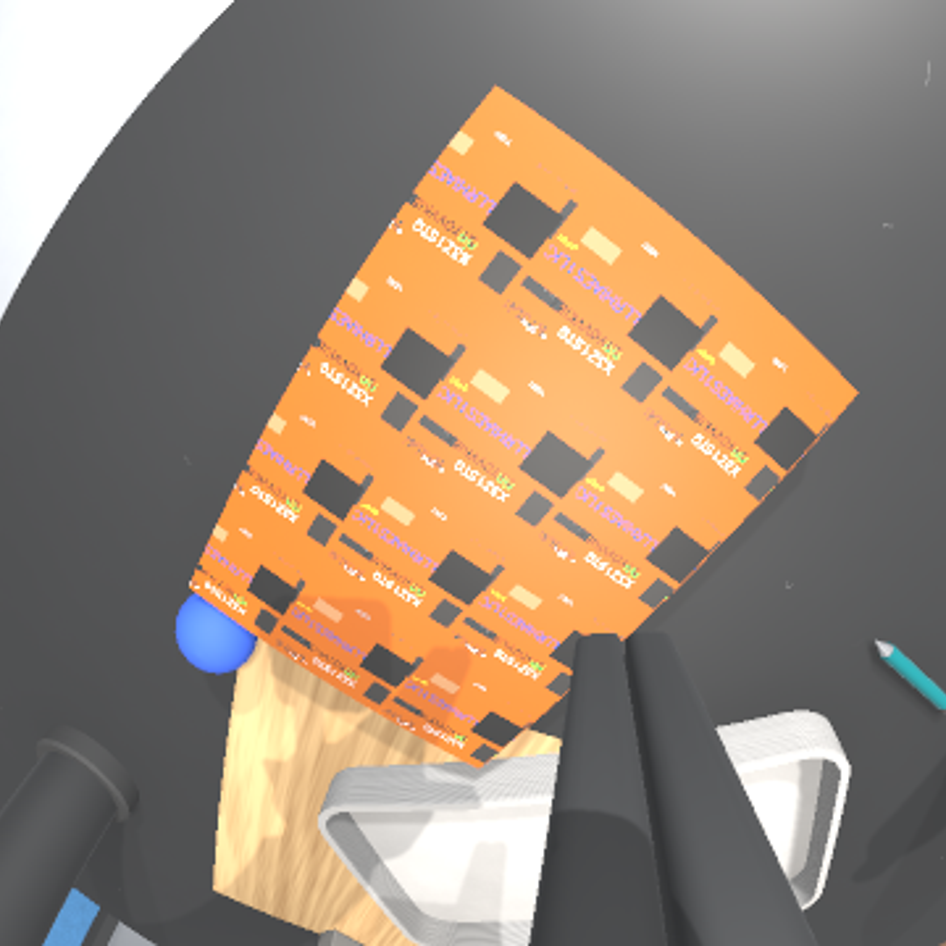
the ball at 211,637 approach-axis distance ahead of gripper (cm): 11
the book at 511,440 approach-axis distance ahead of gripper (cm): 11
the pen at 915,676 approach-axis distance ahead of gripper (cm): 13
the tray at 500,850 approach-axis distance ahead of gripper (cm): 14
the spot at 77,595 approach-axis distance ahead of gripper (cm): 15
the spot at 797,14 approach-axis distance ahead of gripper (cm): 14
